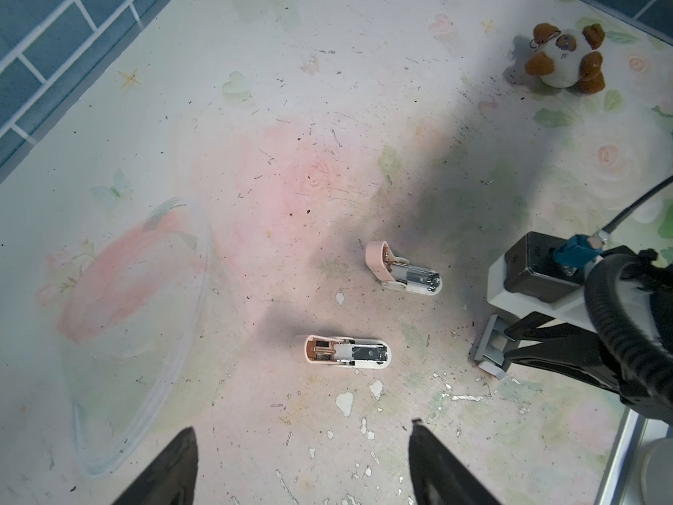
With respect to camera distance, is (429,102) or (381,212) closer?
(381,212)

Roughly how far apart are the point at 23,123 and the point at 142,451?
0.397 metres

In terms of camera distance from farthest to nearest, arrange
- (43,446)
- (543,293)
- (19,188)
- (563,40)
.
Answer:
1. (563,40)
2. (19,188)
3. (43,446)
4. (543,293)

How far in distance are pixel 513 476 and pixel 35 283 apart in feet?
1.742

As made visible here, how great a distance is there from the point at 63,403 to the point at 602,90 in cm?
72.0

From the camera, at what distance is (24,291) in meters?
0.265

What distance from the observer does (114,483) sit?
23.0 centimetres

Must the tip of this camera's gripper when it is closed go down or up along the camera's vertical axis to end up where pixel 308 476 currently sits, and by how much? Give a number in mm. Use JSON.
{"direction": "down", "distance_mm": 144}

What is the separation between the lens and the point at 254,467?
25.2 cm

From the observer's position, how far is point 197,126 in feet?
1.135

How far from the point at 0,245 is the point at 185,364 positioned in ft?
0.819

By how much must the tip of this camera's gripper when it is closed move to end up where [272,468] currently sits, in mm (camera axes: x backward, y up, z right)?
(-166, -137, -49)

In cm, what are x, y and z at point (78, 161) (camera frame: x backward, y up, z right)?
(-31.3, 10.3, -31.2)

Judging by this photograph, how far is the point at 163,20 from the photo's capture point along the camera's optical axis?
385 millimetres

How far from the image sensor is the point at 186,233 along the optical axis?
30.7cm

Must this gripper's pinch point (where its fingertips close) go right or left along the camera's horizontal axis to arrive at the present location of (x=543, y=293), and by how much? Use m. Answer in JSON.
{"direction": "right", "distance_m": 0.138}

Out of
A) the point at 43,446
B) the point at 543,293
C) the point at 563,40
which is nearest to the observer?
the point at 543,293

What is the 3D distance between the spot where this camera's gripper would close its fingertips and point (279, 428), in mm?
210

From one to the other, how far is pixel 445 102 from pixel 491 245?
0.604 ft

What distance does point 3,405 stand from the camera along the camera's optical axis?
0.232 m

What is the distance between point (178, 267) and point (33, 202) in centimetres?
19.1

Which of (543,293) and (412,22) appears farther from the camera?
(412,22)

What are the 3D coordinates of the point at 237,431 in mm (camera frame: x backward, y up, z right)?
(-259, -165, -98)

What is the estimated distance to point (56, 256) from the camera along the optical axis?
0.916 ft

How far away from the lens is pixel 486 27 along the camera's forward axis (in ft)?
1.465

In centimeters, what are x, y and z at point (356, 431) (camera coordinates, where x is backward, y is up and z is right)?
(-27.5, -16.7, 1.9)

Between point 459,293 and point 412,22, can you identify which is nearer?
point 459,293
